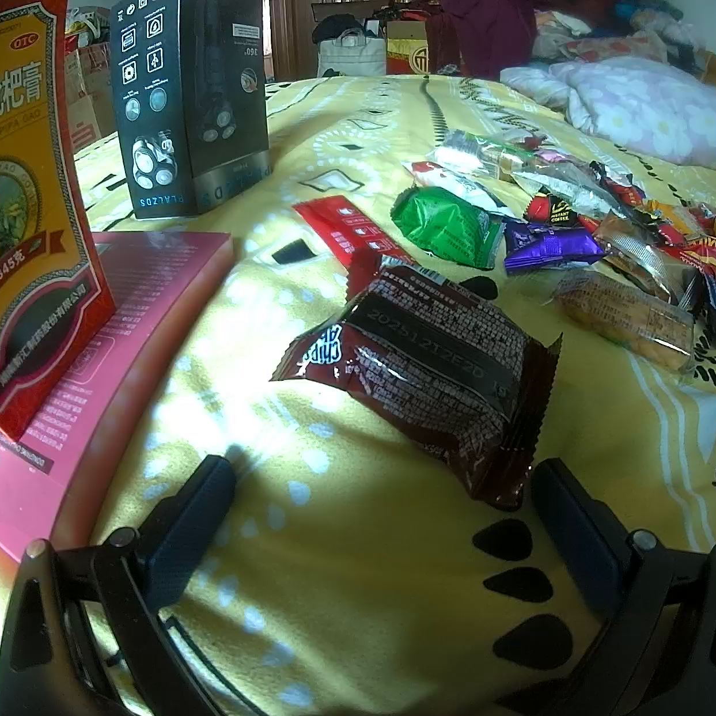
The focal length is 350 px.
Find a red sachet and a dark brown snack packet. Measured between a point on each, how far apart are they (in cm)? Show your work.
Red sachet: at (348, 227), depth ≈ 20.2 cm
Dark brown snack packet: at (428, 374), depth ≈ 11.2 cm
Gap in the image plane ≈ 9.2 cm
Depth gap = 20.2 - 11.2 = 9.0 cm
Straight-line distance = √(gap in the image plane² + depth gap²) = √(9.2² + 9.0²) = 12.9 cm
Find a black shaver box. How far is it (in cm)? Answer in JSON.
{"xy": [187, 104], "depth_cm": 15.4}
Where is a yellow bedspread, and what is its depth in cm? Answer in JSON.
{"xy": [355, 576], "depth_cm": 8.5}
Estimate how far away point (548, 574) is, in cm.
8.4
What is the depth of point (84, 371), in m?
0.11
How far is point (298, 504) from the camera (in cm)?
9.9
